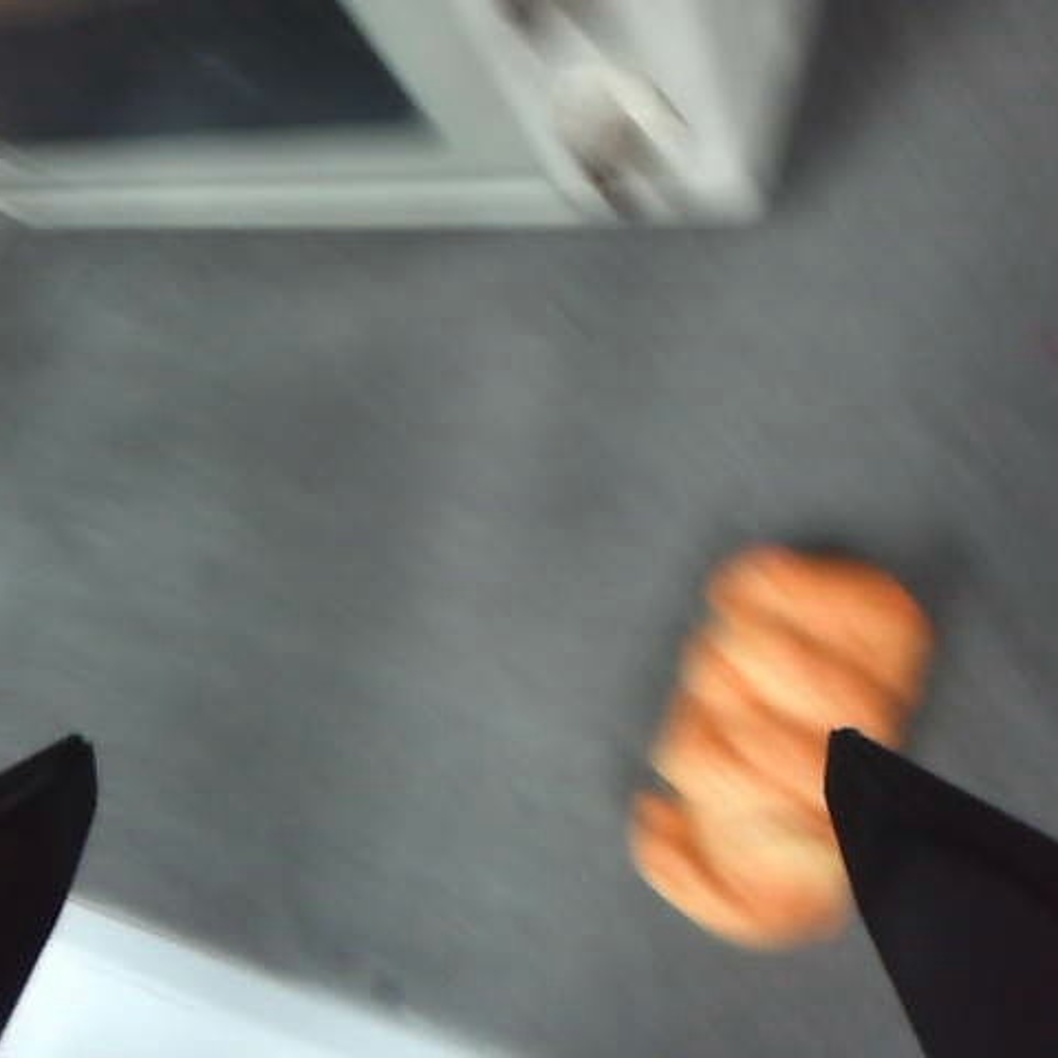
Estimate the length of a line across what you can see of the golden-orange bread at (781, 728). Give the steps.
Physical size ~ 11.2 cm
Edges: (715, 933), (837, 560)
Size in pixels = sqrt((837 - 715)**2 + (933 - 560)**2) = 392 px
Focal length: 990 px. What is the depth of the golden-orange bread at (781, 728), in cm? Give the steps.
Distance from the camera = focal length * physical size / size in pixels = 990 * 11.2 / 392 = 28.3 cm
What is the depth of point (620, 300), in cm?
36.1
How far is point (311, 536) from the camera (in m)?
0.387
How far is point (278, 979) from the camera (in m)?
0.345
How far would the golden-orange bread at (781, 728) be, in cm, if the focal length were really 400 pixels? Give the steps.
Distance from the camera = focal length * physical size / size in pixels = 400 * 11.2 / 392 = 11.4 cm
